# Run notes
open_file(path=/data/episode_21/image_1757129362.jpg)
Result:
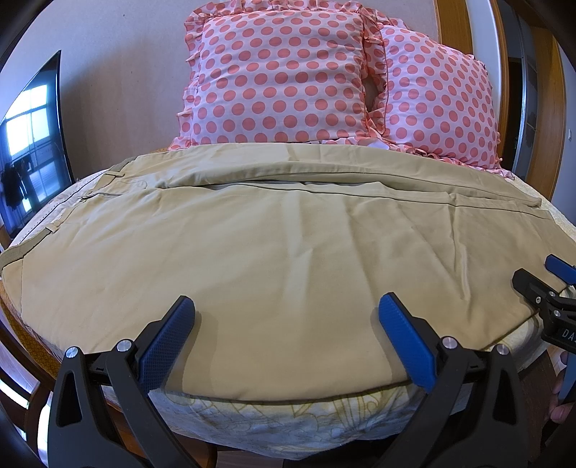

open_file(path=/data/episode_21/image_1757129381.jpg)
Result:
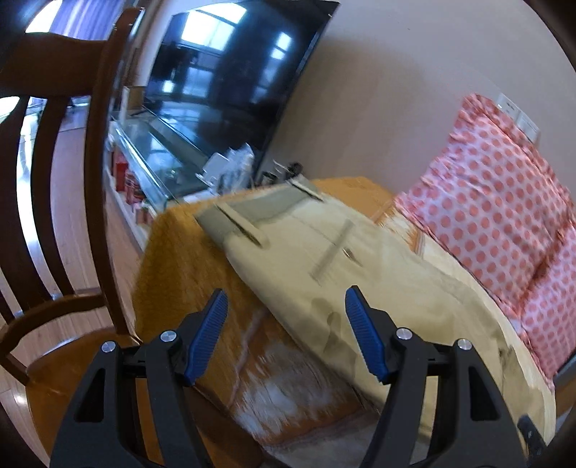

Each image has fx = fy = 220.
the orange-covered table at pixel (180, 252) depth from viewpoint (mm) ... 177
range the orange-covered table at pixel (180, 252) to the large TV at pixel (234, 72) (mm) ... 794
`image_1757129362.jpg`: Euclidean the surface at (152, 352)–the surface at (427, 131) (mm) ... 590
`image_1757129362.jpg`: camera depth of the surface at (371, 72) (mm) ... 446
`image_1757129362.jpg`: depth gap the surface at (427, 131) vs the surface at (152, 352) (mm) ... 345
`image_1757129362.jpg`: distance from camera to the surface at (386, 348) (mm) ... 93
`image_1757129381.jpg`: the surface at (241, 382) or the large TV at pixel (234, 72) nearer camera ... surface at (241, 382)
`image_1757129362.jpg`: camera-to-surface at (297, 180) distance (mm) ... 254
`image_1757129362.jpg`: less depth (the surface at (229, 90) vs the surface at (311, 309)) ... surface at (311, 309)
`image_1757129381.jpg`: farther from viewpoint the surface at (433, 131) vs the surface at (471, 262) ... surface at (433, 131)
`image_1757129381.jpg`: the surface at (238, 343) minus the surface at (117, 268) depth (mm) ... -630
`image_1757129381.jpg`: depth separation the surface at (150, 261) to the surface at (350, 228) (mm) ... 54
